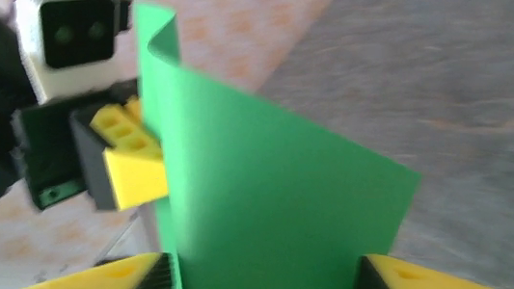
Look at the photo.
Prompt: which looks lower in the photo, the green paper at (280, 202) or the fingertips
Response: The fingertips

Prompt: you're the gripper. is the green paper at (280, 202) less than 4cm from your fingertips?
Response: Yes

